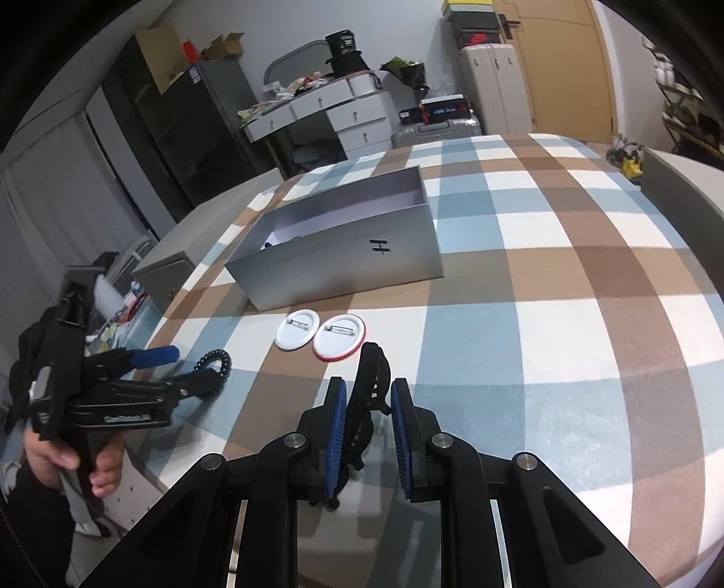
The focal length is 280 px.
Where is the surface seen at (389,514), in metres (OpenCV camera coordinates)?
(0.010, 0.099, 0.111)

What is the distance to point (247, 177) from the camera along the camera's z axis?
5.760ft

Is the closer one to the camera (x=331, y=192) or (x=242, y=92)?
(x=331, y=192)

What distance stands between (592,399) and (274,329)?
245mm

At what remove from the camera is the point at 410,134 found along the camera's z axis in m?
1.177

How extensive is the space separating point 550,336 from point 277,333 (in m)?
0.207

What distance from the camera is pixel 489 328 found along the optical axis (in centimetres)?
16.7

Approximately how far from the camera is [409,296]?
0.695 ft

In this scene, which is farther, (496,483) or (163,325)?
(163,325)

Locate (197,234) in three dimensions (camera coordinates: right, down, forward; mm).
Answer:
(-331, -153, 451)

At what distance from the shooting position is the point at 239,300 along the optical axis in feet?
0.984

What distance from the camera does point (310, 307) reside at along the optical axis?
24.3 centimetres

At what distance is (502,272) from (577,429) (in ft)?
0.422

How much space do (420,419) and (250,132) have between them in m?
2.087

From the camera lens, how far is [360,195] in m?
0.263

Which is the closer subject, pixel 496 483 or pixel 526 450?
pixel 496 483

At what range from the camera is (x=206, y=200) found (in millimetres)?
2016
